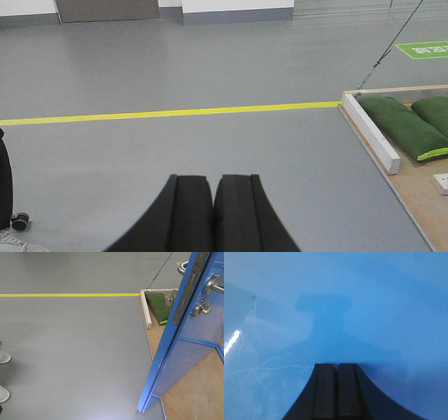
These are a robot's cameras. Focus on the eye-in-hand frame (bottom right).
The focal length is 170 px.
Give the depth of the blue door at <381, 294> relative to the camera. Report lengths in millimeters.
That's 120 millimeters.
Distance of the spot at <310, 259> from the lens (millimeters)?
It's about 119 millimeters away.
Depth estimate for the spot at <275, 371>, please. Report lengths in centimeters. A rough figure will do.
It's roughly 12 centimeters from the lens.
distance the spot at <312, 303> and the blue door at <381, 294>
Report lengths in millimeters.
Roughly 49 millimeters in a straight line.
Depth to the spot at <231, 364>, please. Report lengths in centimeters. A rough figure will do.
Somewhere near 12 centimeters.
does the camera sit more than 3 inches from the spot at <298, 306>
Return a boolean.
true
